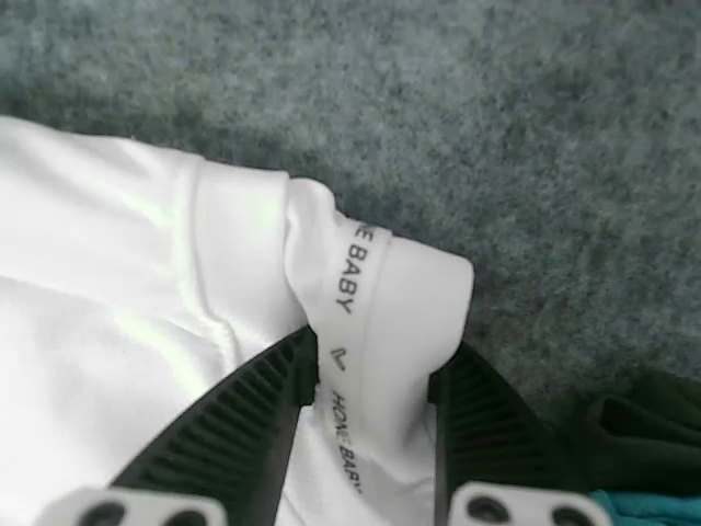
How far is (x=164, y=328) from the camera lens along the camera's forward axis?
0.448ft

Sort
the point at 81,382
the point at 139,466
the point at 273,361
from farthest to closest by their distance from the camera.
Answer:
the point at 81,382, the point at 273,361, the point at 139,466

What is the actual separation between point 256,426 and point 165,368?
5.4cm

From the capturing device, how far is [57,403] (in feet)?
0.450

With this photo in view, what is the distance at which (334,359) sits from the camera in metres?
0.123

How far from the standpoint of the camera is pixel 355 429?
0.128m

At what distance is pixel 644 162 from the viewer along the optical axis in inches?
4.93

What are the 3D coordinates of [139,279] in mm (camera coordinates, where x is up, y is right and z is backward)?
(-4, -58, -131)

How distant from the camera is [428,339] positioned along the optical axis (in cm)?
11.8

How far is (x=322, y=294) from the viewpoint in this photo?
0.399 feet

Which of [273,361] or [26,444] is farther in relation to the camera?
[26,444]

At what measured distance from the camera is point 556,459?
87 millimetres

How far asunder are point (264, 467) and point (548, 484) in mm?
48

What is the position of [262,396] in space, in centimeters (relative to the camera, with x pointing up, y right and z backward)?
(-2.8, -2.1, -10.3)

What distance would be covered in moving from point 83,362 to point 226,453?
7.2cm

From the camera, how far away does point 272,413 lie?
99 millimetres

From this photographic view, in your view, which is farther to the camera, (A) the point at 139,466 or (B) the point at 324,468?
(B) the point at 324,468

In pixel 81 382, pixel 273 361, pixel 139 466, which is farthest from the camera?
pixel 81 382

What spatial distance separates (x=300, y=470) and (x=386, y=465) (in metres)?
0.024

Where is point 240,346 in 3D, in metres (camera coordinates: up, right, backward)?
(-0.023, -0.033, -0.135)

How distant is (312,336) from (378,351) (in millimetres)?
17
